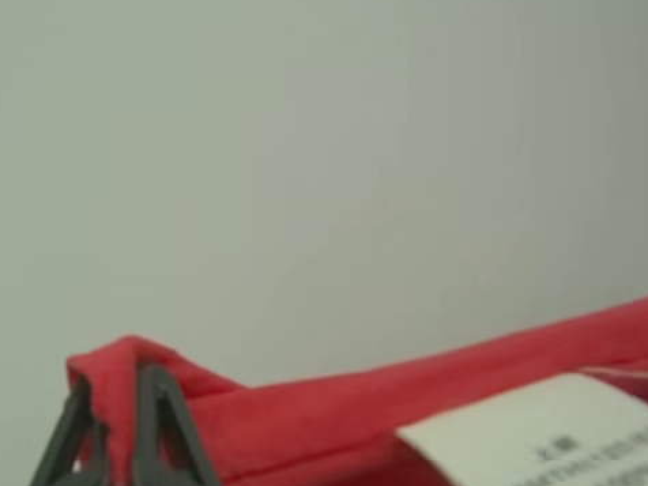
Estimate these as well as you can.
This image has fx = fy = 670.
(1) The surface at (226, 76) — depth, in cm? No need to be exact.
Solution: Around 45 centimeters.
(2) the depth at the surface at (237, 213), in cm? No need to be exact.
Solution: Around 46 centimeters.
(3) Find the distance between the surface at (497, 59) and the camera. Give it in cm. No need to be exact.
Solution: Around 55 centimeters.
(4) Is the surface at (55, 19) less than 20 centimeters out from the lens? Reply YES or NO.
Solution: NO.
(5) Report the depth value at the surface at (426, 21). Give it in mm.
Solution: Around 522 millimeters.
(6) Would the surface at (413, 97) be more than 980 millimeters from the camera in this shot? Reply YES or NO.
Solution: NO.
